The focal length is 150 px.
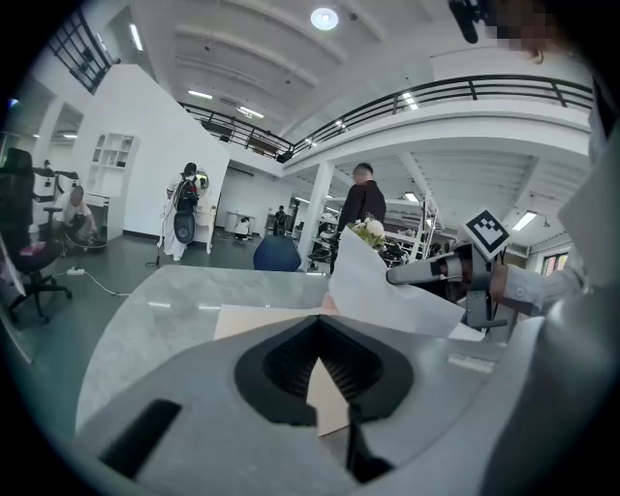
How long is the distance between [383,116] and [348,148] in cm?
100.1

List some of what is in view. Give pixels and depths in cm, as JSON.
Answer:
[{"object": "lifted sheet", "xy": [387, 292], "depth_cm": 21.3}]

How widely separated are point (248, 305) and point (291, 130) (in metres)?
7.533

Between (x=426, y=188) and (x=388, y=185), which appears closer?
(x=426, y=188)

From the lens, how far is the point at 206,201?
248.1cm

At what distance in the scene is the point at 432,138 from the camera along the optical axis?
1.198 m

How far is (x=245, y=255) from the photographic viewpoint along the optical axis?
3144mm

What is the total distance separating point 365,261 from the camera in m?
0.263

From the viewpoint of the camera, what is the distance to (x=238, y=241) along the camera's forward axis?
13.512 feet

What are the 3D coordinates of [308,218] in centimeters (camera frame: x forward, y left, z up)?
(300.2, 10.9, 53.7)

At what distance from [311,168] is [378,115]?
1937 millimetres

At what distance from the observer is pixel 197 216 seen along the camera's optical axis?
7.647 feet

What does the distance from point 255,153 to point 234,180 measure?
127.5 cm

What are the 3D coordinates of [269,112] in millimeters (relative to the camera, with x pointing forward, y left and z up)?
(5439, 2111, 6313)

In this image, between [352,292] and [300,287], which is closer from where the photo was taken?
[352,292]

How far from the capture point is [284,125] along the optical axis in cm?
607.2

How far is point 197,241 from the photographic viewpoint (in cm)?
264.2

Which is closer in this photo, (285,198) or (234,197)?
(234,197)
